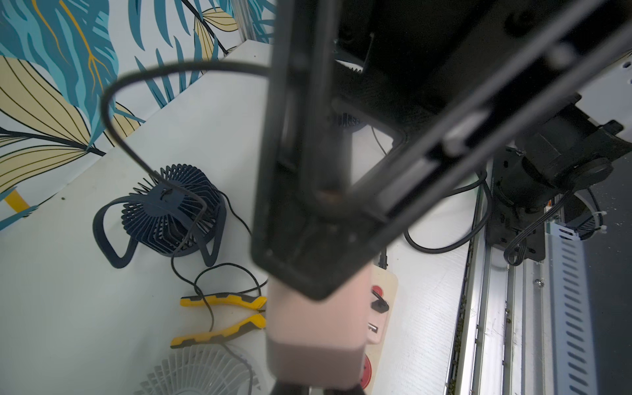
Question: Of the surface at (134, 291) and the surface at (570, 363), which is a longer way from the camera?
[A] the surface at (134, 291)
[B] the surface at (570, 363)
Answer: A

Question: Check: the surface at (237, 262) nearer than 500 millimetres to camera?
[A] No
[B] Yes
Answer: B

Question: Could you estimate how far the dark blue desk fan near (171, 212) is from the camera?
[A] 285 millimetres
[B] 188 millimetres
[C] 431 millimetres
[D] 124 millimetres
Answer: A

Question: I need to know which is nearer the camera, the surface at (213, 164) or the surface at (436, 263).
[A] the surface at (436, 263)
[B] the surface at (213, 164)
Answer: A

